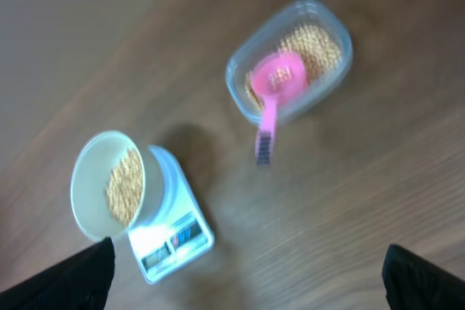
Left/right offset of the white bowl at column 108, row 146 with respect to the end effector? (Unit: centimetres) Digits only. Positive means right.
-24.2
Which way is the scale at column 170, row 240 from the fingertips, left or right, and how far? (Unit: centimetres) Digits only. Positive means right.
-13.2
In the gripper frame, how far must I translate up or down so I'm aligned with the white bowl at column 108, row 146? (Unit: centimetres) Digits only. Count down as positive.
11.2
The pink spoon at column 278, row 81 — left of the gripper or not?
No
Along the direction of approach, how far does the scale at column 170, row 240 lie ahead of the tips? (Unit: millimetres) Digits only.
288
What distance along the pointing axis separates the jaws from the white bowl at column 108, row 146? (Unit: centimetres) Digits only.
36.0
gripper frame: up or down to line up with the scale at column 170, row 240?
down
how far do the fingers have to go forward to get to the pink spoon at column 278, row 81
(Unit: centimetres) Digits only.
33.2
